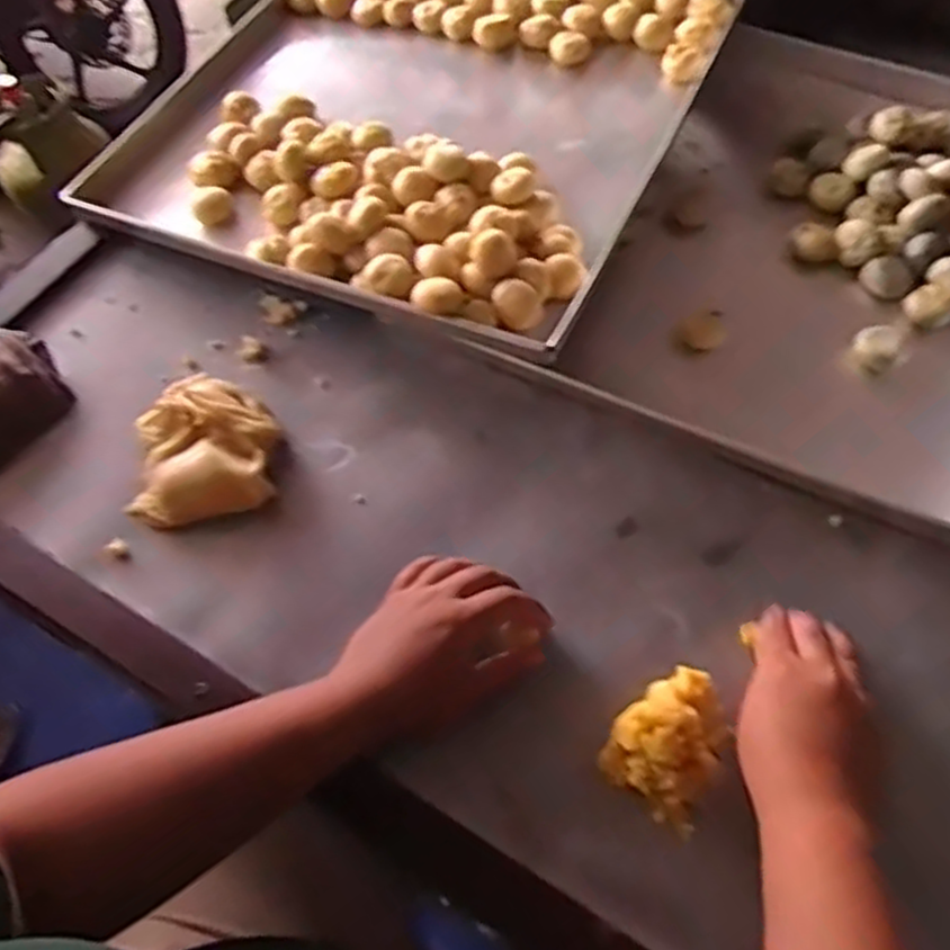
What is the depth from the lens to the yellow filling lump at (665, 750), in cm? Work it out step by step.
Edges: (711, 676), (651, 813)
Actual size across the view ≈ 9.6 cm
Apparent size = √((711 − 651)² + (813 − 676)²) = 150 px
Focal length ≈ 830 px
Depth = focal length × actual size / apparent size = 830 × 9.6 / 150 = 53.1 cm
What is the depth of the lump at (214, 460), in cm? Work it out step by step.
Edges: (138, 438), (283, 438)
Actual size across the view ≈ 11.6 cm
Apparent size = 283 − 138 = 145 px
Depth = focal length × actual size / apparent size = 830 × 11.6 / 145 = 66.4 cm
